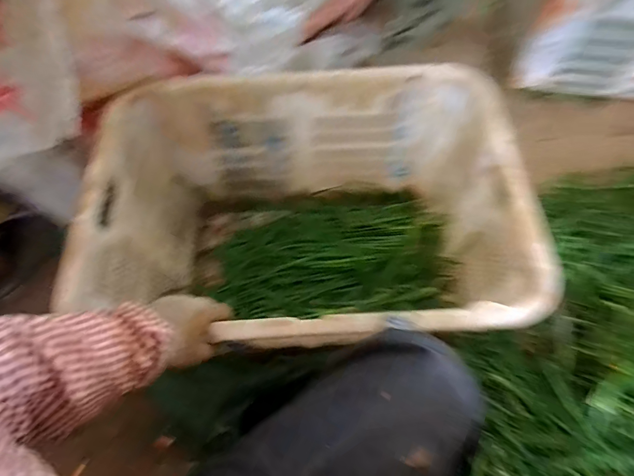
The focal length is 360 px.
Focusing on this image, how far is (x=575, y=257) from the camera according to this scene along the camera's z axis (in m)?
0.703

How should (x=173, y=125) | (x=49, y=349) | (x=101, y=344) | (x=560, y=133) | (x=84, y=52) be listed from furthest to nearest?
(x=560, y=133)
(x=173, y=125)
(x=84, y=52)
(x=101, y=344)
(x=49, y=349)

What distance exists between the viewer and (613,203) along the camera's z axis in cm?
88.3

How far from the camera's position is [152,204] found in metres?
0.715

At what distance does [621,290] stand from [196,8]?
0.895m

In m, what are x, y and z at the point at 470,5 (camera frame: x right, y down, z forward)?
(0.509, -0.772, 1.204)

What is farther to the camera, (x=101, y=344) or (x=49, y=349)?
(x=101, y=344)

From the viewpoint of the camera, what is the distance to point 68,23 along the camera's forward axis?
56.9 centimetres

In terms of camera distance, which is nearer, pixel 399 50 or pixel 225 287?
pixel 225 287

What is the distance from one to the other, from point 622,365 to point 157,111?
2.897ft

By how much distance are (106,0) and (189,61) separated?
0.488ft

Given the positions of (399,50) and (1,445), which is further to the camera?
(399,50)

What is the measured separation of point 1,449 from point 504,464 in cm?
60.0

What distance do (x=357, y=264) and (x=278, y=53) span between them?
0.466 meters

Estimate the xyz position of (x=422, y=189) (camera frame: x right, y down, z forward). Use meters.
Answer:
(0.254, -0.116, 0.869)

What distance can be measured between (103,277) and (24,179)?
28.4 cm

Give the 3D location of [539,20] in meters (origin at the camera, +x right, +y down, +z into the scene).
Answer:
(0.535, -0.522, 0.871)

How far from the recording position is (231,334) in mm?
454

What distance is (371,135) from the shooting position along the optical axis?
2.585 ft

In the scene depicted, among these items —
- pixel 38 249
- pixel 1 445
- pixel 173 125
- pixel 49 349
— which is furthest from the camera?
pixel 38 249

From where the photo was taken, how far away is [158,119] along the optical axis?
0.706 metres

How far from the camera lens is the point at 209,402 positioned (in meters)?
0.662

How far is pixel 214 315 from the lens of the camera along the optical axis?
0.474 meters
